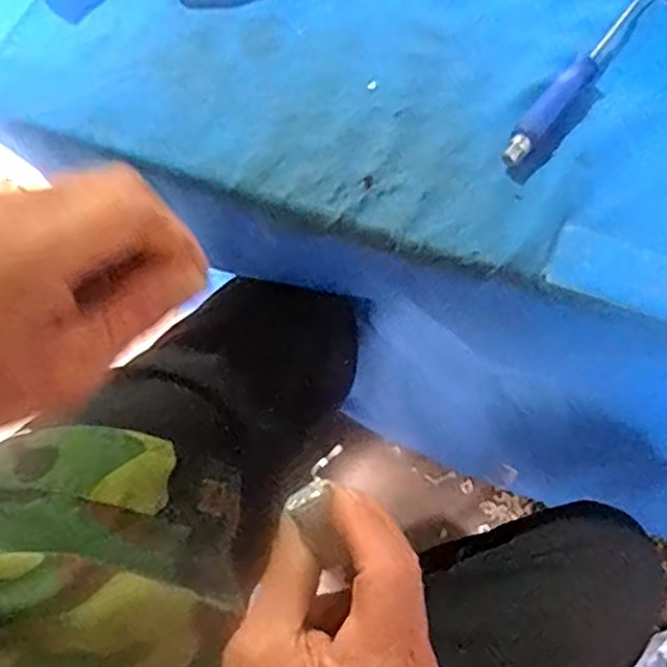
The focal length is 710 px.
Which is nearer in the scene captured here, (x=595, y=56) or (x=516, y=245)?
(x=516, y=245)

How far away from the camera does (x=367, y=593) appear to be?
0.806ft

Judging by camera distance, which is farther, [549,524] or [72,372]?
[549,524]

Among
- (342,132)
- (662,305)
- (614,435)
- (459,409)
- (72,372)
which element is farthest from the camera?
(459,409)

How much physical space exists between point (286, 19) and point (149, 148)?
12.9 centimetres

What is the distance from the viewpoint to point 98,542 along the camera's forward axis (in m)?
0.44

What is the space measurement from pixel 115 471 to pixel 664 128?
0.41m

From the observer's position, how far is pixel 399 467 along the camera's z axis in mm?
1006

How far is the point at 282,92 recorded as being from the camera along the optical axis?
46.9 centimetres

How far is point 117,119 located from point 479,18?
0.24m

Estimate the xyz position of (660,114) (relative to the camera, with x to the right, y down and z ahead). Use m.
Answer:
(0.209, -0.138, 0.456)

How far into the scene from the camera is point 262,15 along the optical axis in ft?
1.62

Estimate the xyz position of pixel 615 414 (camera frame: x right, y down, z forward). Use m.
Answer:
(0.243, 0.070, 0.588)

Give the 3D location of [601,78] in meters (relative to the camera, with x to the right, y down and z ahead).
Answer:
(0.174, -0.161, 0.465)

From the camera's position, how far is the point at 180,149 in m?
0.45

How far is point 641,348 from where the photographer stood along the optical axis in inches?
17.33

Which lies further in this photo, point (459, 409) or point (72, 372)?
point (459, 409)

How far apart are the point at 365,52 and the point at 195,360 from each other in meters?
0.24

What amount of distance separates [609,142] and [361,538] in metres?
0.32

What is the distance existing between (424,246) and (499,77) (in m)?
0.13

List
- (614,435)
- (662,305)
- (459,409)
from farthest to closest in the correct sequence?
(459,409)
(614,435)
(662,305)

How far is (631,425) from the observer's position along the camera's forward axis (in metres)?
0.60

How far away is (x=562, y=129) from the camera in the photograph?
1.459 feet
